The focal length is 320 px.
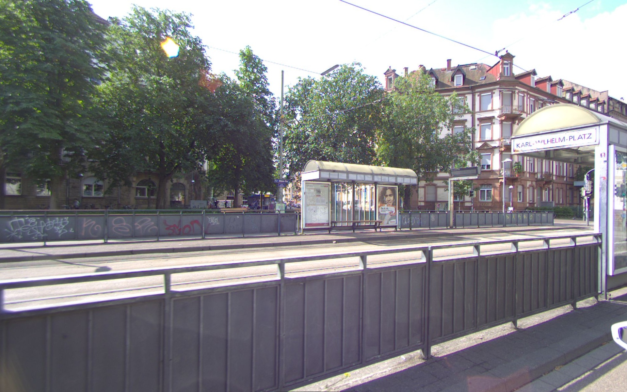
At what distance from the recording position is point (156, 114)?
1806 cm

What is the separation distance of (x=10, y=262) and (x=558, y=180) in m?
56.5

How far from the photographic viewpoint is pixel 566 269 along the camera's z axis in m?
4.27

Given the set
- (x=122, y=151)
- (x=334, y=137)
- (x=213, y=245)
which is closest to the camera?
(x=213, y=245)

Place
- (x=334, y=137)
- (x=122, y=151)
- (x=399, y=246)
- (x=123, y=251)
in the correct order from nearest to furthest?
(x=123, y=251) → (x=399, y=246) → (x=122, y=151) → (x=334, y=137)

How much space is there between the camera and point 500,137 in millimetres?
39520

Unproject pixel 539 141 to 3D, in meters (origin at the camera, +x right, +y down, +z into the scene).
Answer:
(3.88, -0.94, 5.58)

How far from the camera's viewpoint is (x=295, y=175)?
27767mm

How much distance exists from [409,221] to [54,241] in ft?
46.4

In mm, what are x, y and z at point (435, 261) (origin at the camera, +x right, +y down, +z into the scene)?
(2890, 1475, 7765)

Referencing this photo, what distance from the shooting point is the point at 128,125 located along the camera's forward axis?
19.5 m

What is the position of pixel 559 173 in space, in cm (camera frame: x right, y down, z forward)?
(3466, -335, 4580)

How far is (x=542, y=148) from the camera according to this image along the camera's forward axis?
551cm

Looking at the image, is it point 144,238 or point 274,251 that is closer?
point 274,251

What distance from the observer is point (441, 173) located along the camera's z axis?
42.3 m

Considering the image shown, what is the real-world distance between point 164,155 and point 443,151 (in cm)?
2241

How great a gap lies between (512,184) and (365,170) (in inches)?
1355

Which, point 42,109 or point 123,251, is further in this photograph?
point 42,109

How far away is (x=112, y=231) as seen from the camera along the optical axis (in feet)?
32.3

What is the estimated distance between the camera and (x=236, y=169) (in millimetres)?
24408

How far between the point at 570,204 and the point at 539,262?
153 feet

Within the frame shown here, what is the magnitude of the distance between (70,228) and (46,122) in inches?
389
